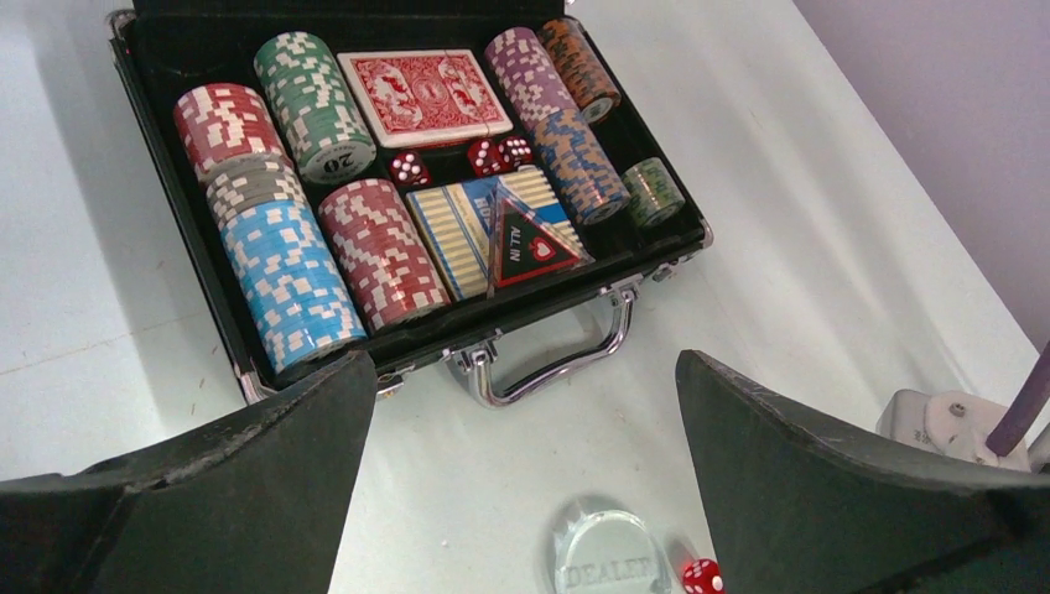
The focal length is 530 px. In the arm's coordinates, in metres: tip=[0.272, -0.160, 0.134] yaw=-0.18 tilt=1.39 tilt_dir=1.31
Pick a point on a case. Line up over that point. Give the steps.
Case: pixel (183, 43)
Going straight down, the gripper lands at: (411, 452)
Offset right in the image ≈ -0.139 m
Offset up in the image ≈ 0.177 m
Image right, in the arm's axes = (cos(yaw), sin(yaw)) = (cos(-0.18), sin(-0.18)) = (0.984, -0.179)
Image up, in the arm's axes = (-sin(yaw), cos(yaw)) = (0.179, 0.984)
Move = offset right × image right + offset up × image up = -0.139 × (0.984, -0.179) + 0.177 × (0.179, 0.984) = (-0.105, 0.199) m
Target = tip + move = (0.272, -0.160) + (-0.105, 0.199) = (0.167, 0.039) m
Length of the move = √((-0.105)² + 0.199²) = 0.225 m
Lined up already (within 0.02 m)? 0.225 ≥ 0.02, so no
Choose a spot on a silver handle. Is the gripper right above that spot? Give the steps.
Silver handle: pixel (476, 359)
Going straight down, the gripper lands at: (411, 452)
Offset right in the image ≈ 0.020 m
Offset up in the image ≈ 0.039 m
Image right, in the arm's axes = (cos(yaw), sin(yaw)) = (cos(-0.18), sin(-0.18)) = (0.984, -0.179)
Image up, in the arm's axes = (-sin(yaw), cos(yaw)) = (0.179, 0.984)
Move = offset right × image right + offset up × image up = 0.020 × (0.984, -0.179) + 0.039 × (0.179, 0.984) = (0.027, 0.035) m
Target = tip + move = (0.272, -0.160) + (0.027, 0.035) = (0.299, -0.125) m
Length of the move = √(0.027² + 0.035²) = 0.044 m
Lined up (within 0.02 m)? 0.044 ≥ 0.02, so no
